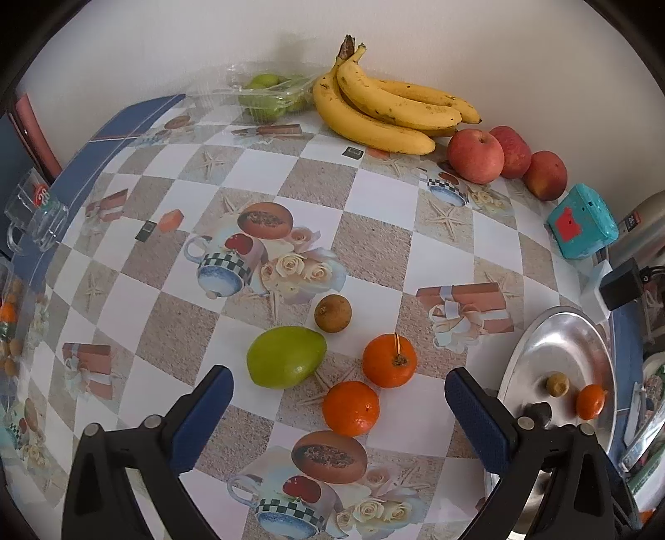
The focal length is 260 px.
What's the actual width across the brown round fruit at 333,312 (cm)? roughly 2.6cm
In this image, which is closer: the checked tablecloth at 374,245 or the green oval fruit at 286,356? the green oval fruit
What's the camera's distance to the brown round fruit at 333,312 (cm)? roughly 16.9cm
